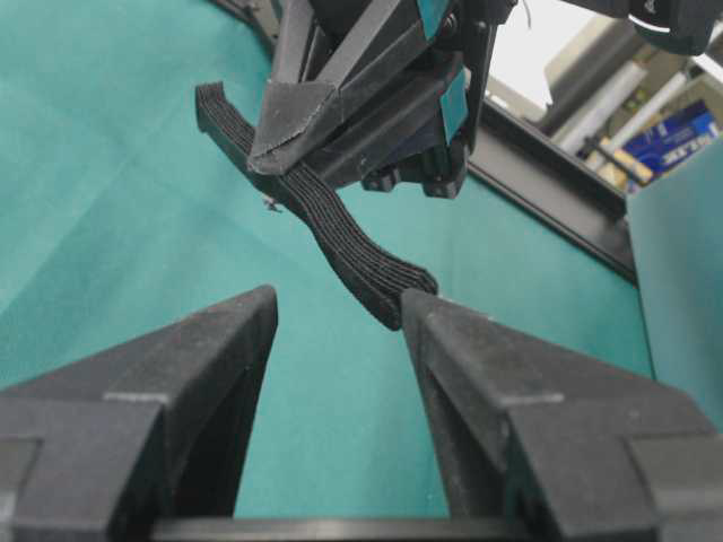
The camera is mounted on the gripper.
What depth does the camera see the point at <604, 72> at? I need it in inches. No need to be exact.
101 in

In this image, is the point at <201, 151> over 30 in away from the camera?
No

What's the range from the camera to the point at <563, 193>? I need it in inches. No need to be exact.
32 in

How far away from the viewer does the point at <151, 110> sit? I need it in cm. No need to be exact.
50 cm

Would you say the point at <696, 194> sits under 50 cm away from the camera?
No

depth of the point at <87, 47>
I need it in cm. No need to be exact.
51 cm

